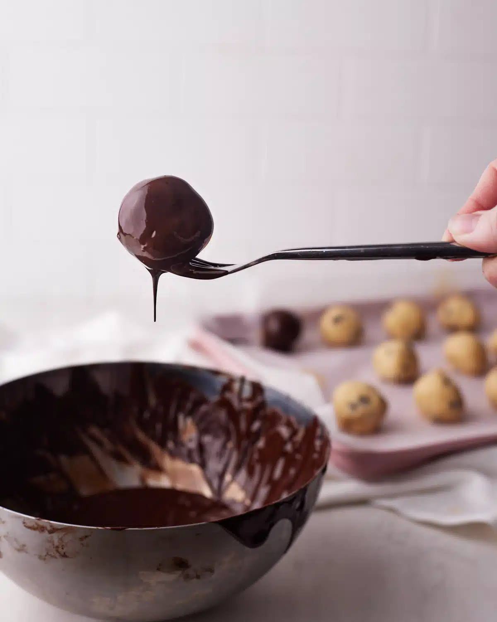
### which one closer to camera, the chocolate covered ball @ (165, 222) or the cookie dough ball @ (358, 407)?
the chocolate covered ball

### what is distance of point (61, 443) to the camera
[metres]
0.617 m

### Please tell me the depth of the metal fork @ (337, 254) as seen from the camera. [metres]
0.473 m

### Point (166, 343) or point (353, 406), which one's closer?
point (353, 406)

